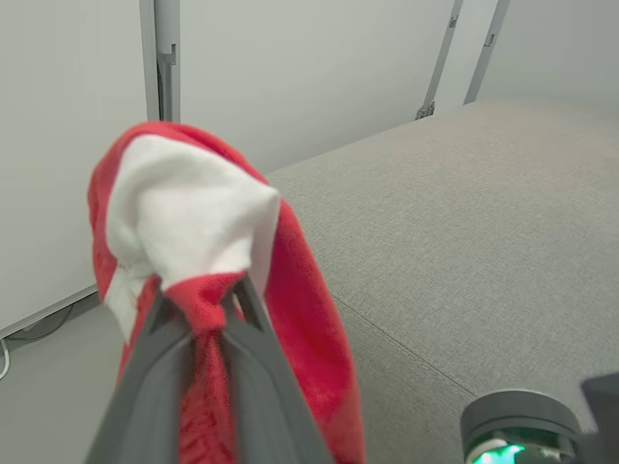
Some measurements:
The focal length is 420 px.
Prompt: How much depth separates pixel (530, 130) from pixel (514, 93), in centimetres? Round it.
Response: 52 centimetres.

Prompt: Compute the depth of pixel (445, 262) in camera coordinates. I need it in centimetres. Round it.
Response: 48 centimetres.

Prompt: Pixel (285, 109) is how far from pixel (514, 93), in centimetres? Round it.
Response: 80 centimetres.

Prompt: Depth reading at pixel (507, 41), in centimetres? Round it.
Response: 136 centimetres.

Prompt: Give the 3D distance separating pixel (586, 40) and pixel (376, 12). I need it in centimetres. Round it.
Response: 57 centimetres.

